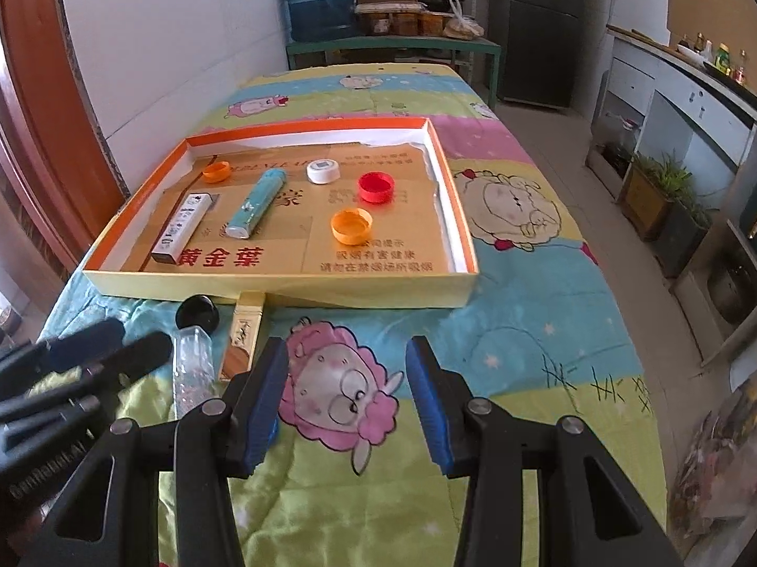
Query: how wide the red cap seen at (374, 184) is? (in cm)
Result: Just about 3.1 centimetres.
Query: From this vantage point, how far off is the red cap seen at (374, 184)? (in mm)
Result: Close to 280 millimetres.
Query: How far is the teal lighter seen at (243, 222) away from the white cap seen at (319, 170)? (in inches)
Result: Looks like 3.4 inches.
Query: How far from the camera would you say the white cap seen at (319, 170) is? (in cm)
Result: The depth is 28.6 centimetres.
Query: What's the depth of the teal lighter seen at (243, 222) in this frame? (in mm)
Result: I'd say 248 millimetres.
